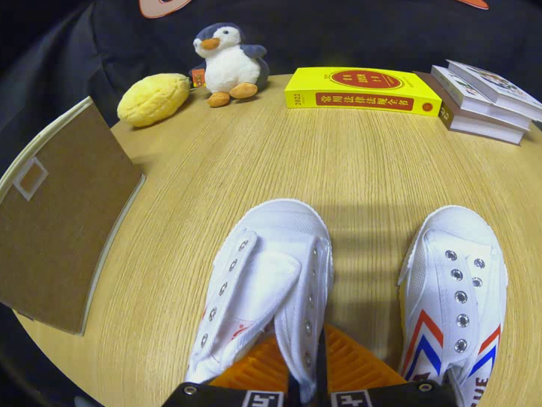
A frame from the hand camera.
### Camera distance of the point at 120,336? Tell me briefly.
Its depth is about 17.5 cm.

### Between the point at 337,103 and the point at 120,336, how far is it? Tell me briefly.
Best guess: 46.9 cm.

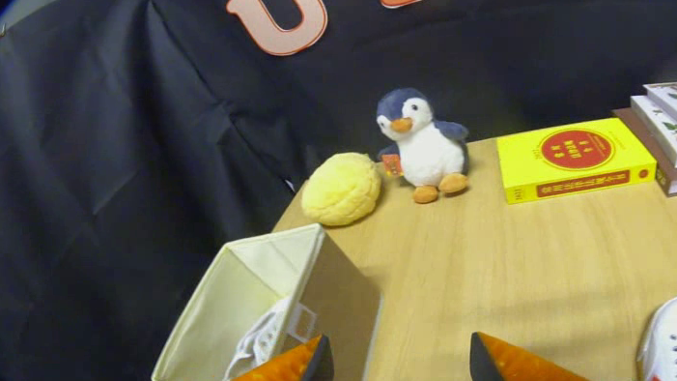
### Camera distance of the point at 584,227? Tell me briefly.
Its depth is about 33.8 cm.

### Between the point at 604,302 and the point at 570,47, how far is it? Tell me briefly.
Best guess: 59.9 cm.

